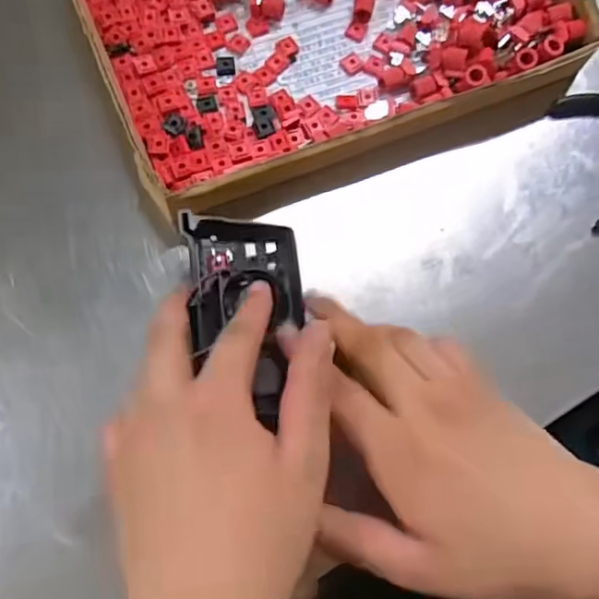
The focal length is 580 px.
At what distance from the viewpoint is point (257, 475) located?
0.235m

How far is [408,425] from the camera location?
0.271 m

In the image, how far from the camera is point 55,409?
0.339m

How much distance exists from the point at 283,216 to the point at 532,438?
19.2 cm

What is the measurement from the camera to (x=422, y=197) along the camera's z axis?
15.01 inches

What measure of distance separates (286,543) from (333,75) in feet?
1.006

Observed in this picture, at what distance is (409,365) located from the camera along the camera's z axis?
29.2cm

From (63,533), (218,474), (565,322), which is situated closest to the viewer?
(218,474)

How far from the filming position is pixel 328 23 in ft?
1.369

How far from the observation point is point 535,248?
0.379 metres

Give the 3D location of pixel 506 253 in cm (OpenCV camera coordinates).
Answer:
(13.3, -3.0, 37.7)

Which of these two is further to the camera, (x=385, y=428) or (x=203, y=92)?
(x=203, y=92)

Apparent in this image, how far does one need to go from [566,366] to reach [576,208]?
0.352 feet

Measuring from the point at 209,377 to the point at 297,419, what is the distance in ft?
0.142

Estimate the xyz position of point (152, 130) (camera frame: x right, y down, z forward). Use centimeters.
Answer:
(-9.6, -11.1, 37.9)

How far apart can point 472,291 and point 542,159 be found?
0.105m

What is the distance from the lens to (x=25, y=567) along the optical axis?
316 mm

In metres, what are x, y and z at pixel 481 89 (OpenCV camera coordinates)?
(0.115, -0.134, 0.370)

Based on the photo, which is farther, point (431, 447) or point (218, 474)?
point (431, 447)

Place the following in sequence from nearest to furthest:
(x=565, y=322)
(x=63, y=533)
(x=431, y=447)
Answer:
(x=431, y=447)
(x=63, y=533)
(x=565, y=322)

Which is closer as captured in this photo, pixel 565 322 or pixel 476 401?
pixel 476 401

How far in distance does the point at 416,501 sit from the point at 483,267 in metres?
0.171

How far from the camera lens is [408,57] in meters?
0.397
